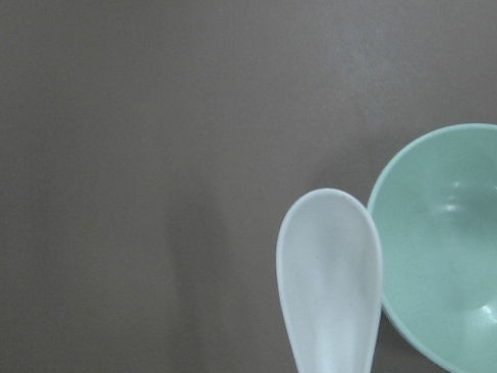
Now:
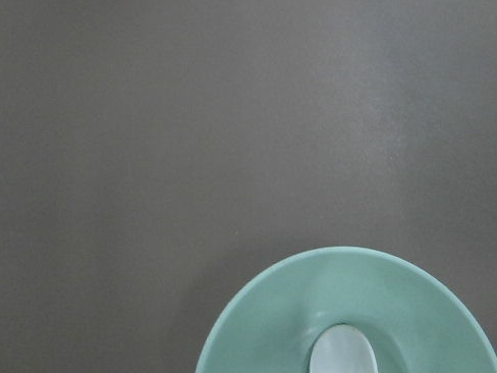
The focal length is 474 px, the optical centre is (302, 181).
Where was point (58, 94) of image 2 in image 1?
[169, 20]
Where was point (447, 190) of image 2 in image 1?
out of view
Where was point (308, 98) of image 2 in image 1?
[401, 19]
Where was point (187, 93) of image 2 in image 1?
[290, 17]
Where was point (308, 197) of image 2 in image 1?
[414, 106]
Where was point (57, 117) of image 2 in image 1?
[172, 42]
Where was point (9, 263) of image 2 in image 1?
[157, 172]
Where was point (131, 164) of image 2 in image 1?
[251, 82]
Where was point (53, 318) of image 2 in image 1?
[207, 217]
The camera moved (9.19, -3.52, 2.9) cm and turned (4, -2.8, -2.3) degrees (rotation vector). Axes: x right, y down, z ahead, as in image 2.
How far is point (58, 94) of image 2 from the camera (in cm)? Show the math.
Same point in image 1: (169, 20)
Lens distortion: small
Without the rotation = (169, 20) rotated by (-4, 2.8, 2.3) degrees = (202, 53)
Shift in x = 202 − 58 = 144 px
Pixels from centre = 202 − 302 = -100 px
Depth = (focal length × move right − pixels from centre × move ahead) ÷ shift = (474 × 9.19 − (-100) × 2.9) ÷ 144 = (4356.06 − (-290)) ÷ 144 = 4646.06 ÷ 144 = 32.3 cm
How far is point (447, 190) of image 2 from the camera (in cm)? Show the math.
Same point in image 1: out of view, so can't triangulate
Depth by eye ≈ 30.4 cm
